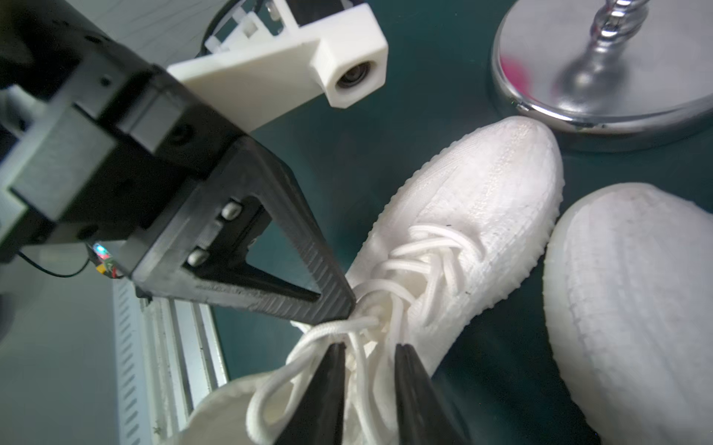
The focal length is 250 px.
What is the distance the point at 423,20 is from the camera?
0.884 ft

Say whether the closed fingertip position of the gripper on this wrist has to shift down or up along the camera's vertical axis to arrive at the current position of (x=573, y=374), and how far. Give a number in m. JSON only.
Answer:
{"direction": "down", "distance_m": 0.018}

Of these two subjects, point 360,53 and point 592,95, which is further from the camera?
point 592,95

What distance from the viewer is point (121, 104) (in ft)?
0.225

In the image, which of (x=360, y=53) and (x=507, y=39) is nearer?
(x=360, y=53)

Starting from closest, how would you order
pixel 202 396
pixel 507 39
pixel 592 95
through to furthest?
pixel 592 95
pixel 507 39
pixel 202 396

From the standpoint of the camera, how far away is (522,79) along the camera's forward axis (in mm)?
179

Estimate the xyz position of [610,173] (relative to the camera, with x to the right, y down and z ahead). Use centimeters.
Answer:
(15.9, -2.7, 16.0)

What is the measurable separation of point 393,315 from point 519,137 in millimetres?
122

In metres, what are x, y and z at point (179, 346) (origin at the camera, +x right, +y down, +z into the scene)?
(-0.181, 0.119, 0.248)

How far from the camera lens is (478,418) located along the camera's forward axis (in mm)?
144

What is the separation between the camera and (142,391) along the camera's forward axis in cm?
24.8

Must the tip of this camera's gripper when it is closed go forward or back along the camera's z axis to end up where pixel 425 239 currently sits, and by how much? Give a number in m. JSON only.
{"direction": "forward", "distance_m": 0.038}

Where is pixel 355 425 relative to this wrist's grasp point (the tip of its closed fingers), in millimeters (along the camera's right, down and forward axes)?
(-3, 25, 2)

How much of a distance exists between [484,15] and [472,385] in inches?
11.61

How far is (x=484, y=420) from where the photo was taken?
143 mm

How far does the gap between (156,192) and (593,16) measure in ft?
0.896

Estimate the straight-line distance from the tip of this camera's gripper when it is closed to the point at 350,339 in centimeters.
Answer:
1.2

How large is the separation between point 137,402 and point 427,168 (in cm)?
34.2

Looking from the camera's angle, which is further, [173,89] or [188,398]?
[188,398]

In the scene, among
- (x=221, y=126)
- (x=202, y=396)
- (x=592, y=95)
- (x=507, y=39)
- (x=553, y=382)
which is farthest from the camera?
(x=202, y=396)

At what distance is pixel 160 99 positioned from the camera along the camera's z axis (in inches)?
2.75

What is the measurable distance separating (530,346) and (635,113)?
0.144 meters

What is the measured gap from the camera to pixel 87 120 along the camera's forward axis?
0.218 ft

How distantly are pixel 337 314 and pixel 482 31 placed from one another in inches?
10.59

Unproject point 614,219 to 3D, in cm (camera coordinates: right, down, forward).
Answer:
(12.7, 0.1, 12.5)

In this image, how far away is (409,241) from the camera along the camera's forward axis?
0.142m
